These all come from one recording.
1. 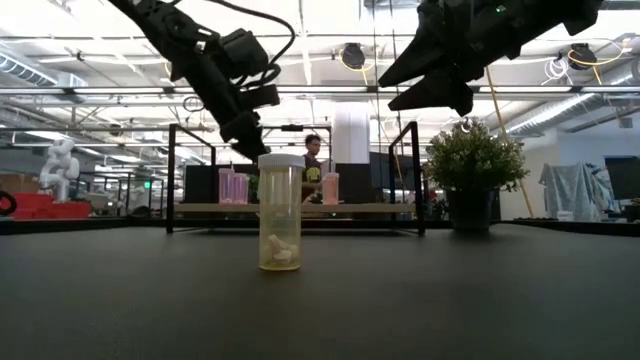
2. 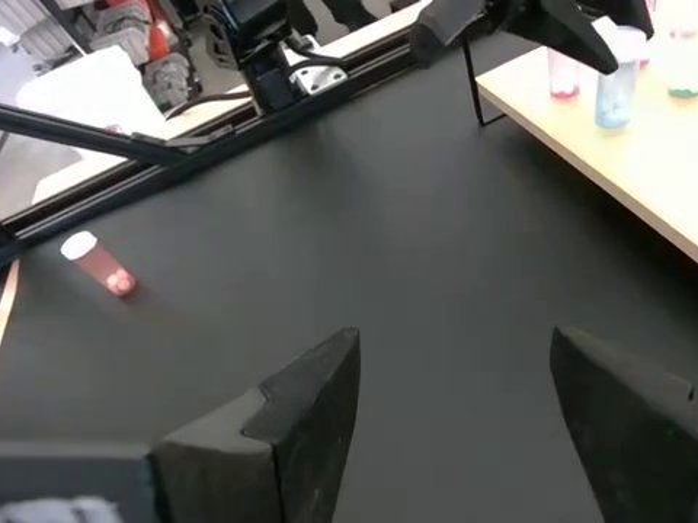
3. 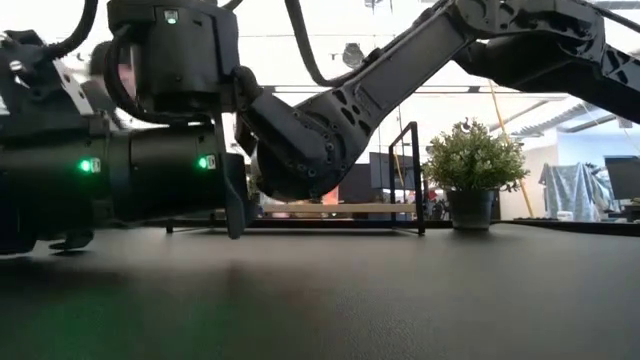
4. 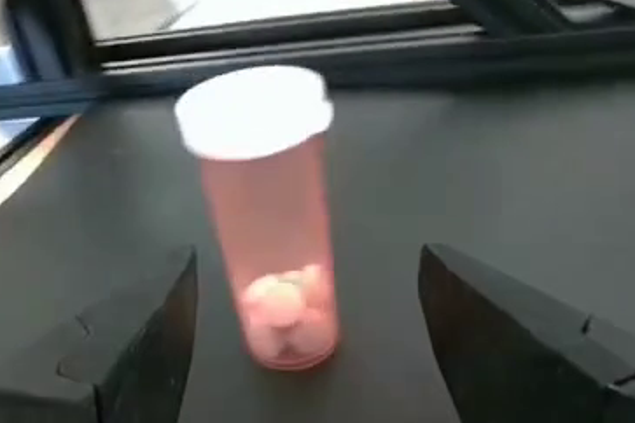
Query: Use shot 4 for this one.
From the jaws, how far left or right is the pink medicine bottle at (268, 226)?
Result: 0.008 m left.
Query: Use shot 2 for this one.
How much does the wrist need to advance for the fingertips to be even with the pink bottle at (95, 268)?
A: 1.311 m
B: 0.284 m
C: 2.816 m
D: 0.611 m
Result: B: 0.284 m
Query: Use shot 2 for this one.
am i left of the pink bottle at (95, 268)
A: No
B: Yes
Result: A: No
